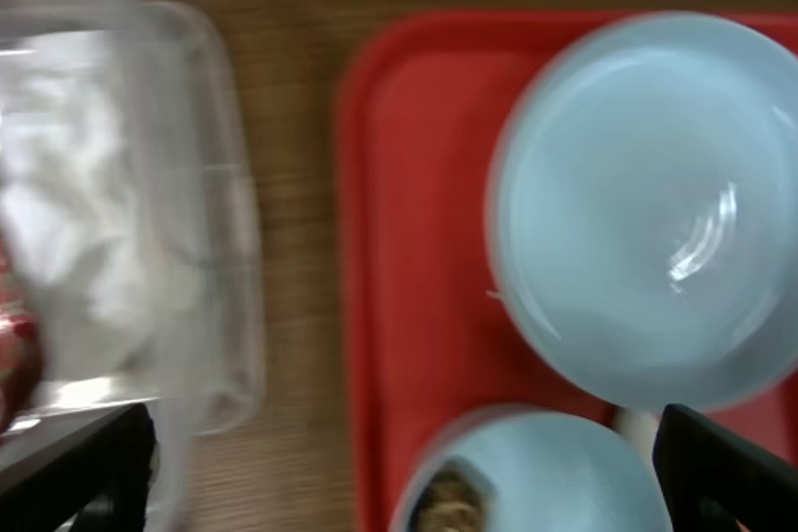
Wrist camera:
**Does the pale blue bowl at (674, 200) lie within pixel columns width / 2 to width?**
Yes.

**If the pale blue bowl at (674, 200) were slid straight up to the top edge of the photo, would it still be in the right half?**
Yes.

